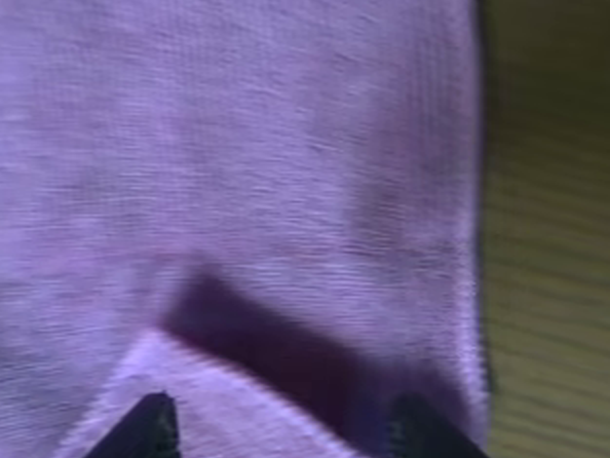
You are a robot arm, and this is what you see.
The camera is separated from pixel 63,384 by 165 mm.
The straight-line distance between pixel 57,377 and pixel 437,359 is 98 mm.
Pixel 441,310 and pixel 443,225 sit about 21 mm from each other.
